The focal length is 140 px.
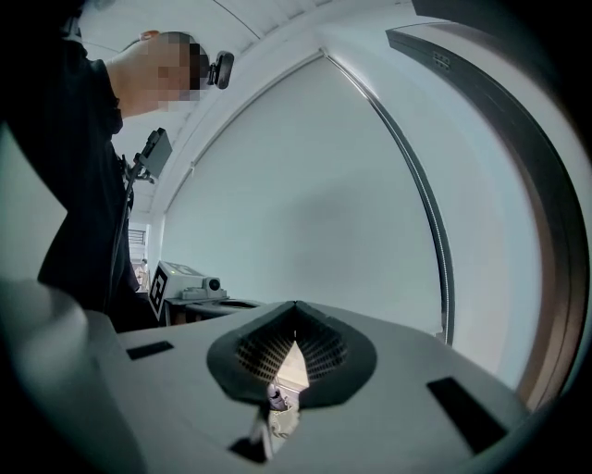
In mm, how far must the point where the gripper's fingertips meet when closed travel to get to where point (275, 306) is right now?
13

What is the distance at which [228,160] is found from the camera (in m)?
0.942

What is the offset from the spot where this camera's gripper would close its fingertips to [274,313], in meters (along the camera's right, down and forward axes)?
(-0.008, 0.000, -0.020)

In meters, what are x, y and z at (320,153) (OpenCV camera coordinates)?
(0.105, -0.356, 0.556)

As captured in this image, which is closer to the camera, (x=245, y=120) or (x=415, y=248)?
(x=415, y=248)

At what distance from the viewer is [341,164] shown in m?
0.506

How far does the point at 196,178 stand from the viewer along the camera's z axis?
1287 millimetres

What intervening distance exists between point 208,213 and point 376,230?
1.160m

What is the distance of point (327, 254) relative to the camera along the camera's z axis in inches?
20.29

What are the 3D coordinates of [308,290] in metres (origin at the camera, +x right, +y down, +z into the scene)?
(0.049, 0.225, 0.543)

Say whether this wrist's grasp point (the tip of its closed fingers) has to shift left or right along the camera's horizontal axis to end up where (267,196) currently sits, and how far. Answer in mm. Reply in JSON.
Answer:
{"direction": "left", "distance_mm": 139}

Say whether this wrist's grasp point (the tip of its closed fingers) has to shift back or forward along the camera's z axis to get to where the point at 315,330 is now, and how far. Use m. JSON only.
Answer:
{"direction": "back", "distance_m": 0.029}

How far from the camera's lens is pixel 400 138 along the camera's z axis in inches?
14.72

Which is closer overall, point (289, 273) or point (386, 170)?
point (386, 170)

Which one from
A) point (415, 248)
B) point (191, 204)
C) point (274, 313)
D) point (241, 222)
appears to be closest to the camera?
point (274, 313)

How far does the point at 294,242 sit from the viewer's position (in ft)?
1.947

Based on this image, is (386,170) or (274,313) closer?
(274,313)

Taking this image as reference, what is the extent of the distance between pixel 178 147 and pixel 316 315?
2.132 metres

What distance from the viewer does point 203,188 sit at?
114.3 cm

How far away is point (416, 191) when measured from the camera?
1.194ft

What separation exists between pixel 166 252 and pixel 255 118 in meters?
2.414

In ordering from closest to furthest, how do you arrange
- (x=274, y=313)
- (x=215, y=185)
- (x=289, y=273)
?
(x=274, y=313) → (x=289, y=273) → (x=215, y=185)

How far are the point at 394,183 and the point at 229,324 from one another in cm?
54.9

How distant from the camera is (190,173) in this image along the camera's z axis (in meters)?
1.448

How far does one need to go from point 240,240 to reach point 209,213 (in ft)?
1.616

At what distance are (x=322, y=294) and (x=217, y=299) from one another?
0.415 m

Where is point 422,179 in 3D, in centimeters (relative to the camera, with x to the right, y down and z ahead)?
(40.1, -17.7, 33.9)
